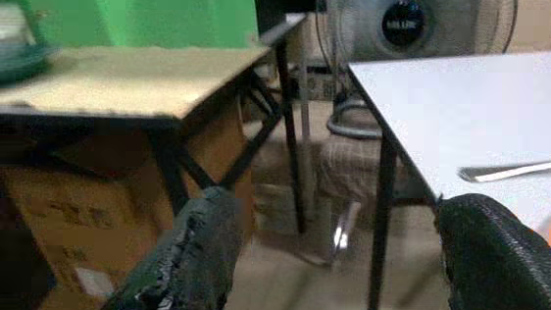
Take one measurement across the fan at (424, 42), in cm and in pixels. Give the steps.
Real span ≈ 43.8 cm
Edge pixels: (320, 42), (509, 42)
Span in the image = 509 - 320 = 189 px
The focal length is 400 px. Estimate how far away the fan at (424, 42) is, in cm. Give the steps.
Depth = focal length * real span / span in the image = 400 * 43.8 / 189 = 92.7 cm
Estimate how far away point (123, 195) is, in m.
0.76
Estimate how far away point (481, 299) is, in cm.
7.7
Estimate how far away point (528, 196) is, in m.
0.30
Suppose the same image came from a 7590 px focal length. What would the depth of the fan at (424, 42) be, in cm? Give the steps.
Depth = focal length * real span / span in the image = 7590 * 43.8 / 189 = 1759.0 cm
